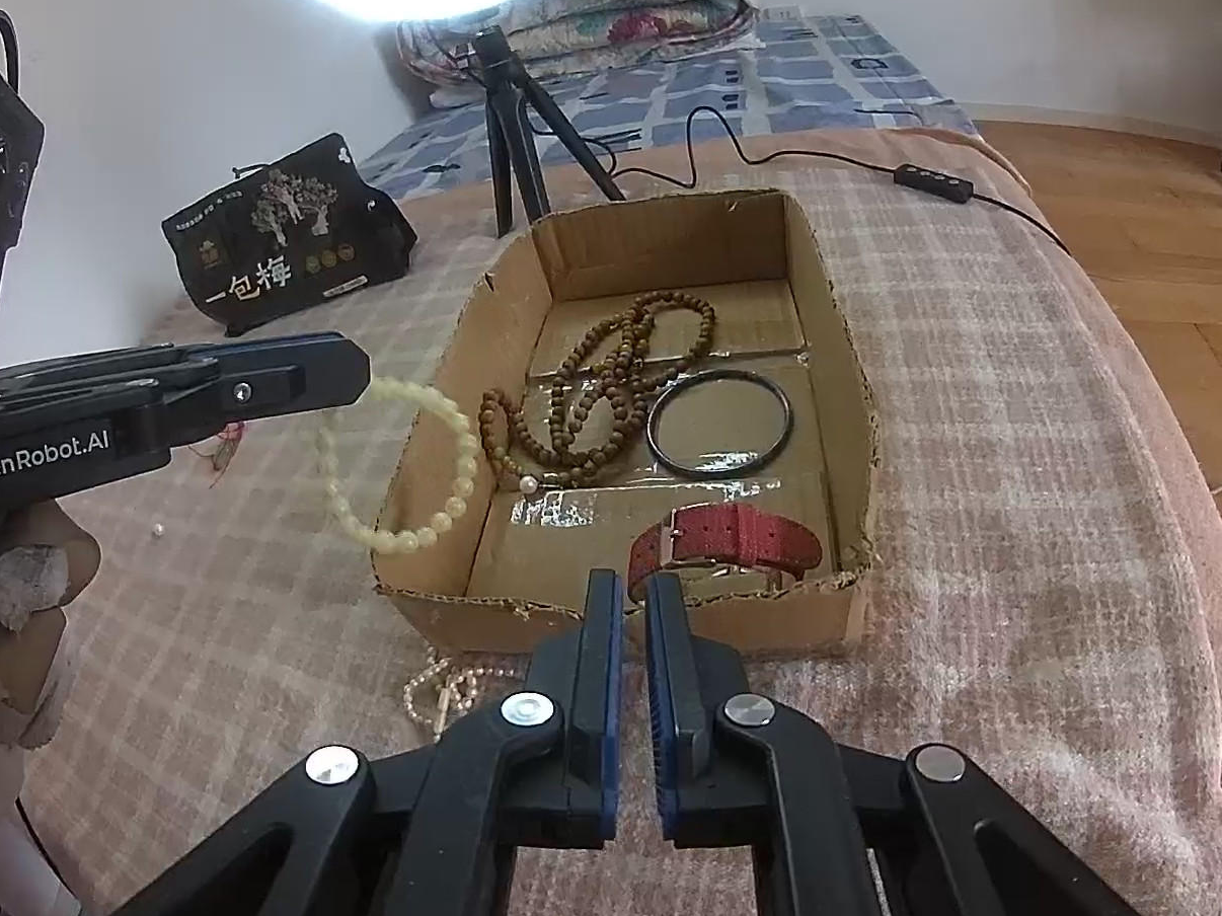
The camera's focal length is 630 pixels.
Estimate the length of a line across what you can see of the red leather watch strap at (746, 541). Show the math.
True span ≈ 6.0 cm
Opposite edges: (630, 549), (817, 537)
Span in pixels = √((817 - 630)² + (549 - 537)²) = 187 px
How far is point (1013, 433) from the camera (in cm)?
24.7
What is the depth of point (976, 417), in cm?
26.0
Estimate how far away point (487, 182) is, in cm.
65.9
